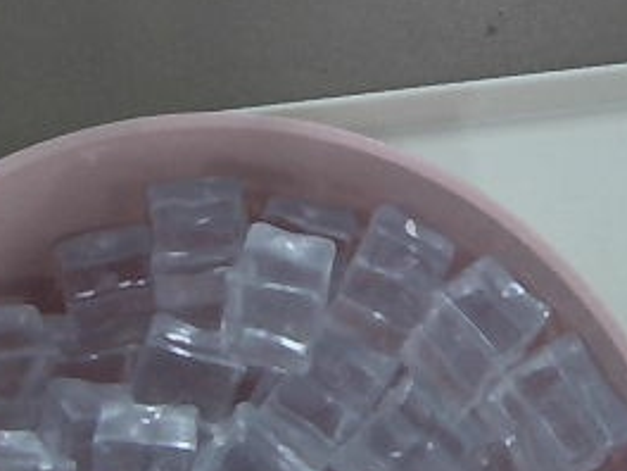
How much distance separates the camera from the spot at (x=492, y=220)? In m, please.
~0.227 m
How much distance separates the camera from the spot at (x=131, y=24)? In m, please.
~0.353 m
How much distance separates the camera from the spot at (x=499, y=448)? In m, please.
~0.237 m
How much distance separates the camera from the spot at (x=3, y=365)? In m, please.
~0.259 m
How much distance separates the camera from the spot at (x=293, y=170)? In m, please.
~0.246 m
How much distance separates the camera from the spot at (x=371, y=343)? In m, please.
~0.245 m
